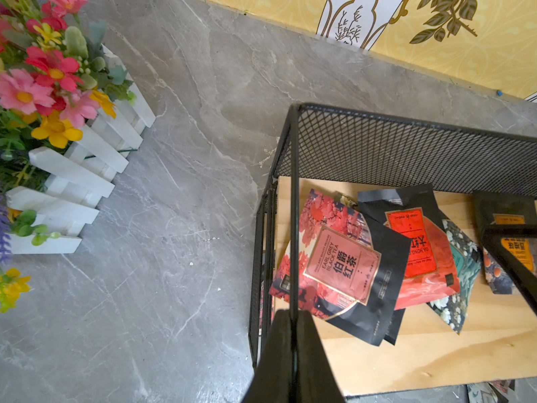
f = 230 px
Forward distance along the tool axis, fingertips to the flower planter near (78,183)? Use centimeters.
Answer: around 16.6 cm
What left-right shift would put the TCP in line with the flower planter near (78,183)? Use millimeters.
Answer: left by 233 mm
